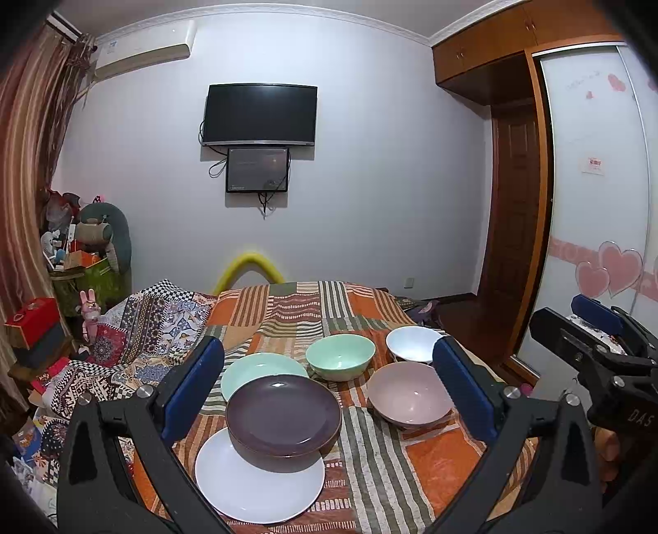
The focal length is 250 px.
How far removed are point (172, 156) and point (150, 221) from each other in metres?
0.457

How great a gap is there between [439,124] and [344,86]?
34.41 inches

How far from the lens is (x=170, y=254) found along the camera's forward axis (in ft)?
4.844

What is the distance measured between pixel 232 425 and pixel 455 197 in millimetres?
2252

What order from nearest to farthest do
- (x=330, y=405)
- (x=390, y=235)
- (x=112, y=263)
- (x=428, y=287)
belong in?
(x=330, y=405) → (x=112, y=263) → (x=390, y=235) → (x=428, y=287)

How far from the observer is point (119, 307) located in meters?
0.739

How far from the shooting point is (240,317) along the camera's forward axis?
81.8cm

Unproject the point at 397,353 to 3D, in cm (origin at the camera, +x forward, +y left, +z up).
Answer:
(49.7, -14.2, -18.5)

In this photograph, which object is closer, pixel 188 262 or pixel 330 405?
pixel 330 405

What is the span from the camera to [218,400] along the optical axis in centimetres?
40.9

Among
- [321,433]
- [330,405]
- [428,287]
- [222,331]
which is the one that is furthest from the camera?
[428,287]

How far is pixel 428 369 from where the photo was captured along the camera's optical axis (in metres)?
0.436

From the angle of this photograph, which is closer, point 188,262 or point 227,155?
point 227,155

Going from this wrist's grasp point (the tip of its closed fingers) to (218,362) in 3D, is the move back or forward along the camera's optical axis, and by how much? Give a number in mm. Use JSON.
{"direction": "back", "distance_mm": 26}

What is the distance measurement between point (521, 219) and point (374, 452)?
2.160 metres

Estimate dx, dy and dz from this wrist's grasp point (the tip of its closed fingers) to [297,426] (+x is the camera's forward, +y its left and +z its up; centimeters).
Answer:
(21.5, 5.2, -22.4)

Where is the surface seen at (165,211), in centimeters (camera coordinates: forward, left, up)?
(139.8, 109.0, 35.8)

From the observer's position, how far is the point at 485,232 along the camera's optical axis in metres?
2.116

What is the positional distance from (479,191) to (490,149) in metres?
0.464

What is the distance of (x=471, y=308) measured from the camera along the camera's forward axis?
2172mm

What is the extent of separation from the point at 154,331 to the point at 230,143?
116.7 centimetres

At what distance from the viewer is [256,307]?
87.8 cm

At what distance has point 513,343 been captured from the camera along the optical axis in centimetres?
120.1

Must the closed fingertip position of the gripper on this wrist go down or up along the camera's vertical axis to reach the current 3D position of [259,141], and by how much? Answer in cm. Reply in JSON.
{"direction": "up", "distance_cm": 81.3}

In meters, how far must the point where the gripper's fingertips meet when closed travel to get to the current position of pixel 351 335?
0.452

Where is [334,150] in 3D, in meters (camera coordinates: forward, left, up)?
(1.609, -0.028, 0.792)
